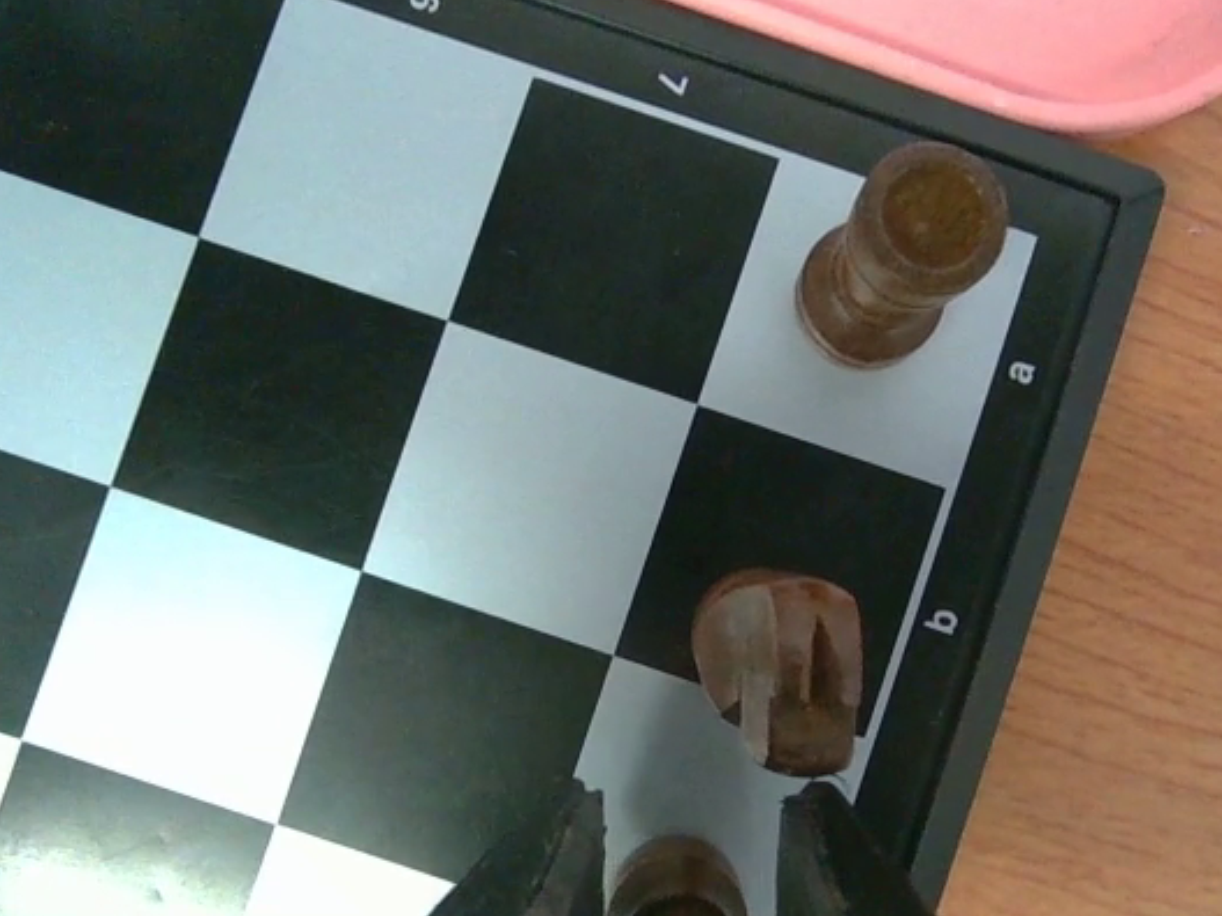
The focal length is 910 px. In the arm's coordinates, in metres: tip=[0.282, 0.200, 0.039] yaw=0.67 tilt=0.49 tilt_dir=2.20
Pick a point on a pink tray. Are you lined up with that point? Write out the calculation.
Pink tray: pixel (1067, 45)
Spot straight below the gripper: (698, 800)
Gap right in the image ~ 0.050 m
Gap up in the image ~ 0.101 m
Image right, in the arm's axes = (cos(yaw), sin(yaw)) = (cos(0.67), sin(0.67)) = (0.784, 0.621)
Image up, in the arm's axes = (-sin(yaw), cos(yaw)) = (-0.621, 0.784)
Move = gap right * image right + gap up * image up = 0.050 * (0.784, 0.621) + 0.101 * (-0.621, 0.784) = (-0.024, 0.110) m
Target = tip + move = (0.282, 0.200) + (-0.024, 0.110) = (0.258, 0.310) m
Distance to move = sqrt((-0.024)**2 + 0.110**2) = 0.113 m
Lined up (within 0.02 m)? 0.113 >= 0.02, so no
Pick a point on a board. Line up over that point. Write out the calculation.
Board: pixel (388, 376)
Spot straight below the gripper: (698, 800)
Gap right in the image ~ -0.038 m
Gap up in the image ~ 0.050 m
Image right, in the arm's axes = (cos(yaw), sin(yaw)) = (cos(0.67), sin(0.67)) = (0.784, 0.621)
Image up, in the arm's axes = (-sin(yaw), cos(yaw)) = (-0.621, 0.784)
Move = gap right * image right + gap up * image up = -0.038 * (0.784, 0.621) + 0.050 * (-0.621, 0.784) = (-0.061, 0.016) m
Target = tip + move = (0.282, 0.200) + (-0.061, 0.016) = (0.221, 0.216) m
Distance to move = sqrt((-0.061)**2 + 0.016**2) = 0.063 m
Lined up before moving (within 0.02 m)? 0.063 >= 0.02, so no
